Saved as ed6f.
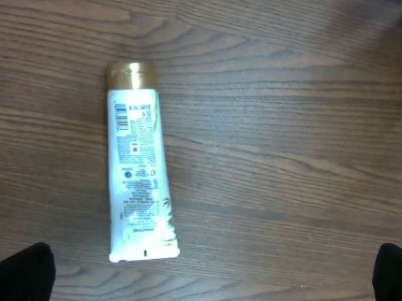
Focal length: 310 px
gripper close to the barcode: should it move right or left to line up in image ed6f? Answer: left
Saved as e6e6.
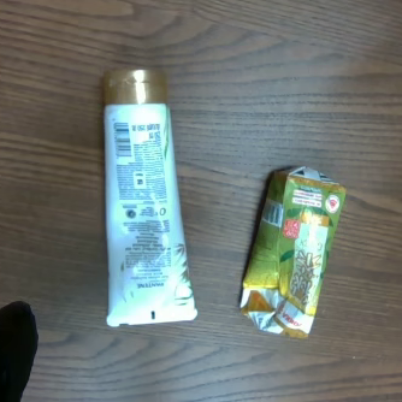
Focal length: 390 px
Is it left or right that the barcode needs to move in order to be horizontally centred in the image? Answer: left
